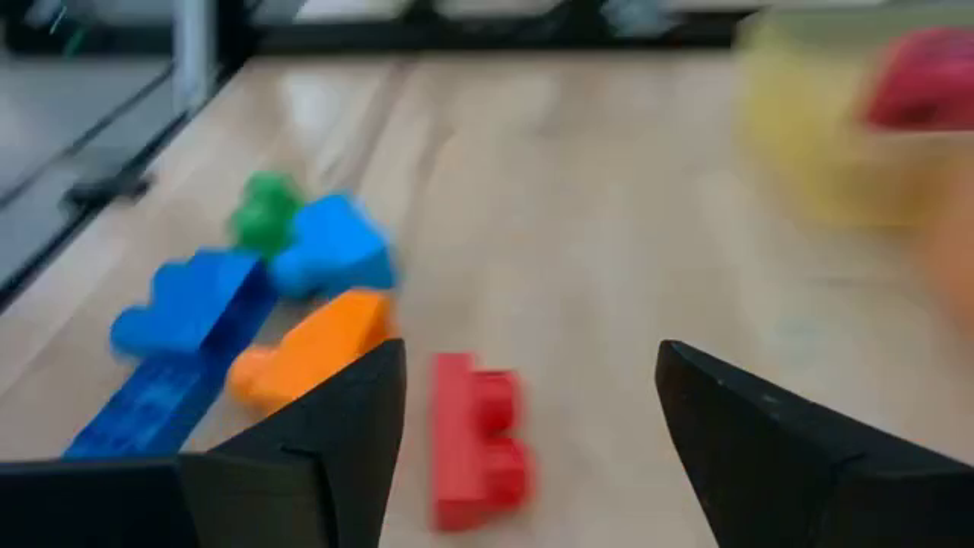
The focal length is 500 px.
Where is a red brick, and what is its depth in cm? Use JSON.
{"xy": [480, 442], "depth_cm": 18.7}
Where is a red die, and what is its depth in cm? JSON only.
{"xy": [921, 76], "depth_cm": 27.1}
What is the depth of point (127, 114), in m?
0.447
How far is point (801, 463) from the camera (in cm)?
6.5
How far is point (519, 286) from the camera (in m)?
0.279
